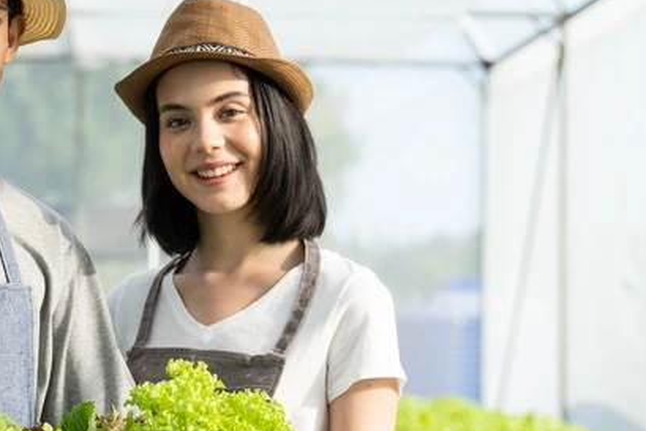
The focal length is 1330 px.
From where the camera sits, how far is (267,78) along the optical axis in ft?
8.49

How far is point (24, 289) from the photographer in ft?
7.23

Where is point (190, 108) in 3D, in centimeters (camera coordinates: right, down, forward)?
(-25, -20, 251)

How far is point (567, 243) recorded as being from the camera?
12.2 m

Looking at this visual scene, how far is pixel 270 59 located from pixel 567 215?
32.4 feet

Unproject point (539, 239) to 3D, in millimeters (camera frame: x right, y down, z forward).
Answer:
(2069, 234, 12976)

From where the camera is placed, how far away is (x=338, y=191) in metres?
14.0

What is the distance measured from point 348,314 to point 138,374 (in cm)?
43

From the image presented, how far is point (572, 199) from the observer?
11979 mm

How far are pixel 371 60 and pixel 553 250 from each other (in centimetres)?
251

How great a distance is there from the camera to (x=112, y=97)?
11.9 meters

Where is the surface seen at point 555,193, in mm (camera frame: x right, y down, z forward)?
(2145, -198, 12576)

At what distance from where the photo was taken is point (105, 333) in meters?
2.37

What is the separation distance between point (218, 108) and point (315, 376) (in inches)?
20.9

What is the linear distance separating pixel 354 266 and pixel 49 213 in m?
0.60

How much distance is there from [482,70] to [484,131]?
0.63 m

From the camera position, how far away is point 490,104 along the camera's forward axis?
544 inches

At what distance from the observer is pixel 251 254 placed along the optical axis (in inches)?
103
